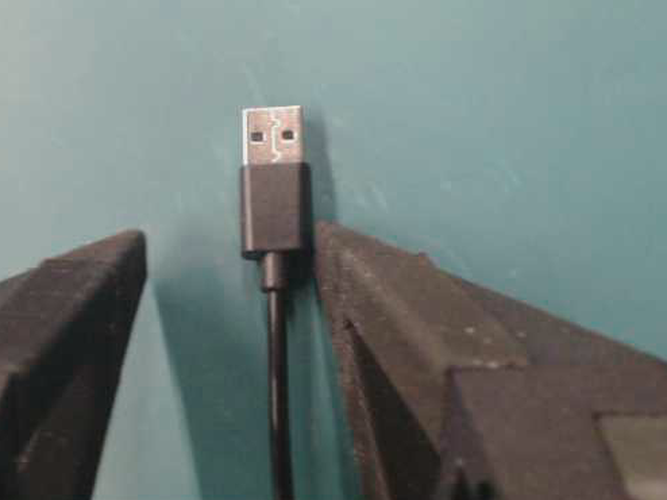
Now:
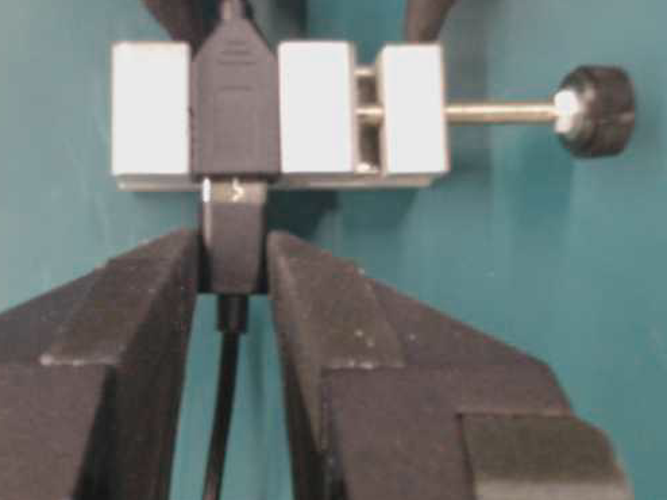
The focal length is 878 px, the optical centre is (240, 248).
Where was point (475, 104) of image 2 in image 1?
out of view
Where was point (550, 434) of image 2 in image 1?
on the gripper
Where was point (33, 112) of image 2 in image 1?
out of view
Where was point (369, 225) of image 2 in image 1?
out of view
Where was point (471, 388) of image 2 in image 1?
on the gripper
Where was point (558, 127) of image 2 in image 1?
out of view
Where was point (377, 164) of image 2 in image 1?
out of view
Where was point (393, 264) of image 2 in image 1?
out of view
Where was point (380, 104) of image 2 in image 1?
out of view
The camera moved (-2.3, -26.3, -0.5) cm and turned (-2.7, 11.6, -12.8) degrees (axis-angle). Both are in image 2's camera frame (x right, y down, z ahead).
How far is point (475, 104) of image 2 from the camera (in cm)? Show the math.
In image 1: out of view, so can't triangulate
Depth by eye ≈ 17.7 cm
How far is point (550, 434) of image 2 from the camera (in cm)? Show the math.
In image 1: it moves with the camera, so can't triangulate
Depth by eye ≈ 7.5 cm
